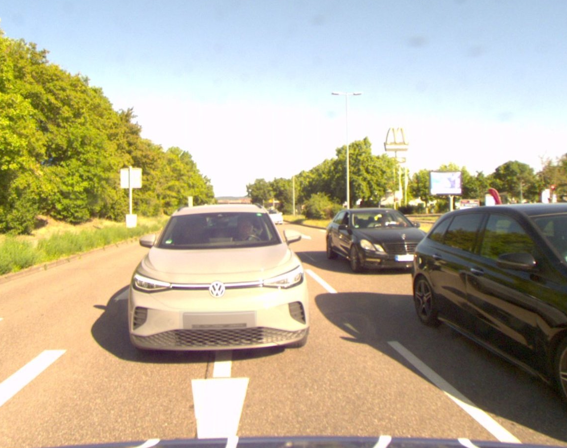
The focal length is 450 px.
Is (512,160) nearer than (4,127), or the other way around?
(4,127)

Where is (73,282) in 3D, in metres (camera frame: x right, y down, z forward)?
(-5.26, 1.44, 10.68)

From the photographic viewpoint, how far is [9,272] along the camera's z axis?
399 inches

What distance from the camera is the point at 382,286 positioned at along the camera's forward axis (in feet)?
31.3

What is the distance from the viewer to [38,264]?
12.2m

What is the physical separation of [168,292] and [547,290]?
125 inches

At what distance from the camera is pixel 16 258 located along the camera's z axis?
10804 millimetres

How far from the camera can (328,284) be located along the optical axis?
9830mm

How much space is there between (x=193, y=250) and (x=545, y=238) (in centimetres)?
350

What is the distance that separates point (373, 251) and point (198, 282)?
637cm

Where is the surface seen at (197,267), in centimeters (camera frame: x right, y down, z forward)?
(-97, 48, 487)

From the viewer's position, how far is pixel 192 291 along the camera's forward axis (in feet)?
13.8

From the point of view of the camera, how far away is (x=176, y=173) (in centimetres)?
7399

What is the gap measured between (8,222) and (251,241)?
57.4 ft

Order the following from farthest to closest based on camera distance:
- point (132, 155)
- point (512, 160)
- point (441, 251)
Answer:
point (512, 160), point (132, 155), point (441, 251)

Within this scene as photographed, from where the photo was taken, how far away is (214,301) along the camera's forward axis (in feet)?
13.5

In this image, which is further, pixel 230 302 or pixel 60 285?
pixel 60 285

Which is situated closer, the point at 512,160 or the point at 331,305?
the point at 331,305

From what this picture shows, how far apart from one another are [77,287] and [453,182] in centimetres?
5194

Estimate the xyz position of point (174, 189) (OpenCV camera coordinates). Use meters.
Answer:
(-19.25, -6.03, 75.70)

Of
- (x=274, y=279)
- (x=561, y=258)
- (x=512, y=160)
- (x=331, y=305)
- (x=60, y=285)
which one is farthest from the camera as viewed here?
(x=512, y=160)

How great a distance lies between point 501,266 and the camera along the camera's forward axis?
4.78 m

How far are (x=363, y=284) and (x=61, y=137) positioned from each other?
23.1 m
